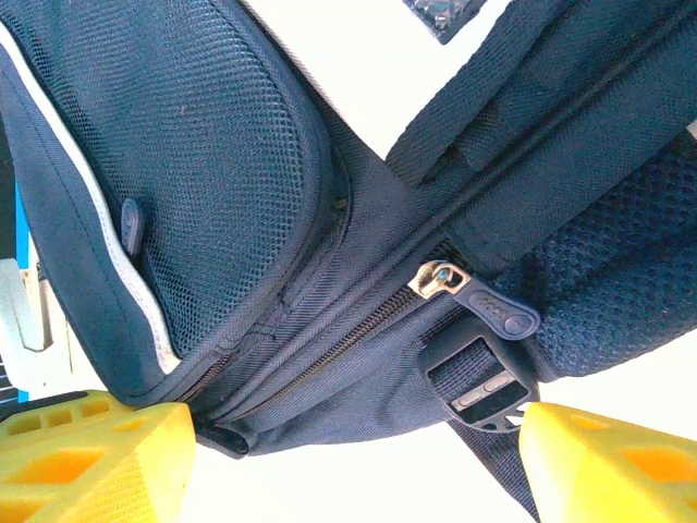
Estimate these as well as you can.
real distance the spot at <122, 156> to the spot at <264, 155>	7 centimetres
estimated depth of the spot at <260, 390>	14 centimetres
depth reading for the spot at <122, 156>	15 centimetres
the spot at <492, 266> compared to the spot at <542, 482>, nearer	the spot at <542, 482>
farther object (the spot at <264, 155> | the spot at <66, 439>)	the spot at <264, 155>
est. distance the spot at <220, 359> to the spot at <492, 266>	9 centimetres
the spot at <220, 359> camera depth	13 centimetres
